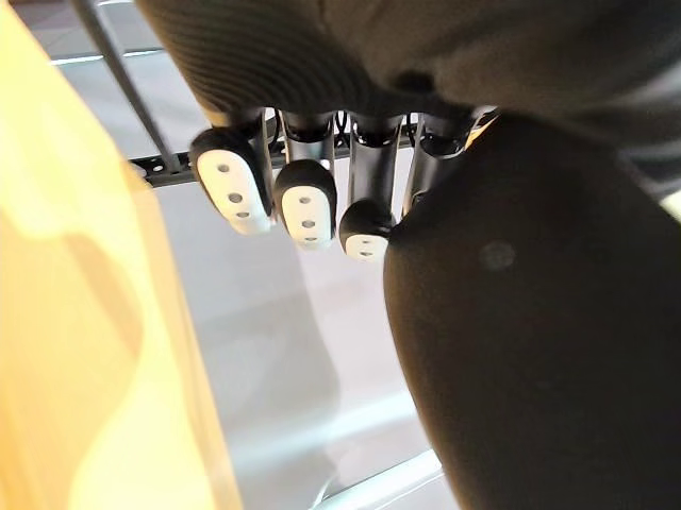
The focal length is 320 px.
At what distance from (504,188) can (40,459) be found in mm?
189

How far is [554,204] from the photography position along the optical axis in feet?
0.202

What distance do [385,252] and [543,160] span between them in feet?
0.154

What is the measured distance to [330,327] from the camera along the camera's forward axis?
72.0 cm

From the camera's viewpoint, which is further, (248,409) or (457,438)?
(248,409)

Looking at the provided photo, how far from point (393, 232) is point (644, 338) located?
0.203ft

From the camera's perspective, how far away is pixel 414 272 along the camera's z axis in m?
0.081

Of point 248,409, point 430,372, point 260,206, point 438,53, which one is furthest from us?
point 248,409

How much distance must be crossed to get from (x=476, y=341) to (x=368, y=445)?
0.755m

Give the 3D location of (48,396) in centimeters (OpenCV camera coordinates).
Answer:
(-13.3, 5.9, 14.1)

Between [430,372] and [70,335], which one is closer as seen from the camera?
[430,372]

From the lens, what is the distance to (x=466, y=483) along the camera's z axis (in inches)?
2.82

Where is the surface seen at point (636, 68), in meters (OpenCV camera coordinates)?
(0.042, -0.028, 0.046)

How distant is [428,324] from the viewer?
0.077 metres

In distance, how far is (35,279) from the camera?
0.161 m

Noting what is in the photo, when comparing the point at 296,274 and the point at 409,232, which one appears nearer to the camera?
the point at 409,232

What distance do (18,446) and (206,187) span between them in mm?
124

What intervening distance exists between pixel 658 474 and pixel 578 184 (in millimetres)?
49

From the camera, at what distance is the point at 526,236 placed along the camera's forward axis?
0.062 m

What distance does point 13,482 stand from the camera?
0.365 ft

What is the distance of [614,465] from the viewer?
49mm

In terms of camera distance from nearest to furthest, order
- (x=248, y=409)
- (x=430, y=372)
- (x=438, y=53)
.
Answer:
(x=438, y=53) → (x=430, y=372) → (x=248, y=409)

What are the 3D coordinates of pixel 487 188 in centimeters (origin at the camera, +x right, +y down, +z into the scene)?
(3.0, -1.6, 6.9)
